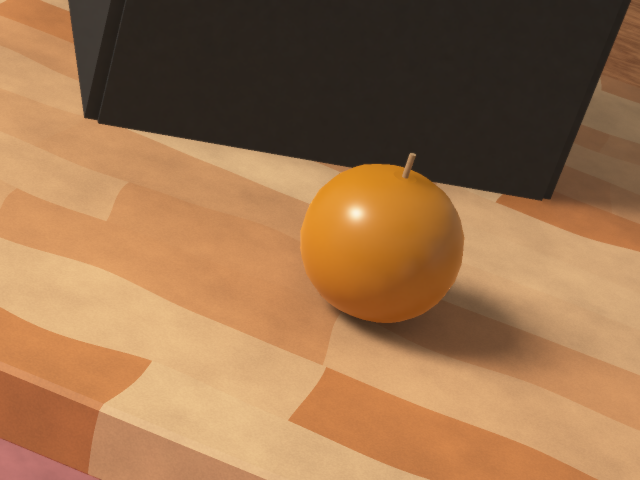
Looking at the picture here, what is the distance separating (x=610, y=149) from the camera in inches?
32.57

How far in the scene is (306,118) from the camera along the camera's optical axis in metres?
0.670

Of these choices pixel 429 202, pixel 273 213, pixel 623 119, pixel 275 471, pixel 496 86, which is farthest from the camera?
pixel 623 119

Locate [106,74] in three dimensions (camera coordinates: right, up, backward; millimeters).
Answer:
(-100, 78, -641)

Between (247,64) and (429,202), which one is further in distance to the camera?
(247,64)

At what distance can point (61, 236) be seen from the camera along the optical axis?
545mm

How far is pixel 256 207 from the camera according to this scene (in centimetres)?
61.8

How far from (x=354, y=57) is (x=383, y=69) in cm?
1.6

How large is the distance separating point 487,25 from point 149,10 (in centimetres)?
16.5

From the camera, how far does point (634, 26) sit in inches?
112.86

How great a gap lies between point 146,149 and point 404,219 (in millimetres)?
167

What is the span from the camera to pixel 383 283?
1.715 ft

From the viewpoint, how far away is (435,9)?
65.5cm

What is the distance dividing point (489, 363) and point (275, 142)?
0.179 meters

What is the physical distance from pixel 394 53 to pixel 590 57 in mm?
102

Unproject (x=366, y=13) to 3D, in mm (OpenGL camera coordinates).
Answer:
(22, 108, -649)

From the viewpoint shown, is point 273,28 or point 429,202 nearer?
point 429,202

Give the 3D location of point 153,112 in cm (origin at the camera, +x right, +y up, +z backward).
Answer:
(-8.0, 6.1, -65.2)

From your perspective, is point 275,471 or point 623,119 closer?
point 275,471

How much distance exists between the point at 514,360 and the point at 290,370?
4.20 inches

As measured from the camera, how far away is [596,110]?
2.910 ft

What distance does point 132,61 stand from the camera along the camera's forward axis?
25.08 inches

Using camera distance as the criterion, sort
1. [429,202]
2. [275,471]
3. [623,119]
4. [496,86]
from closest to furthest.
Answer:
[275,471], [429,202], [496,86], [623,119]
